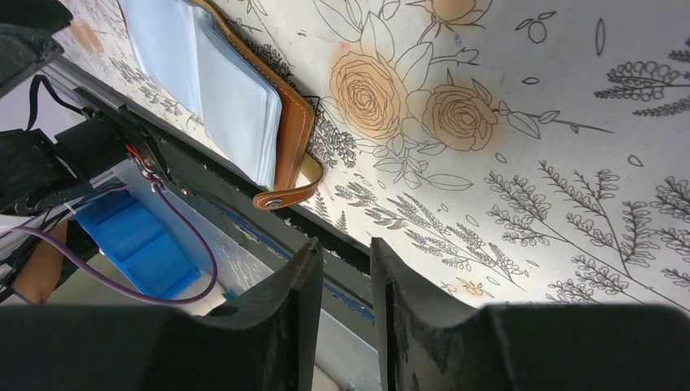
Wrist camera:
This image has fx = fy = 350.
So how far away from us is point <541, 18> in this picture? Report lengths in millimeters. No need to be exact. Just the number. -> 90
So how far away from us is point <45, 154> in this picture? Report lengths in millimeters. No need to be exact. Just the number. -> 386
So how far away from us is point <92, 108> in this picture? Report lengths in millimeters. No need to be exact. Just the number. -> 462
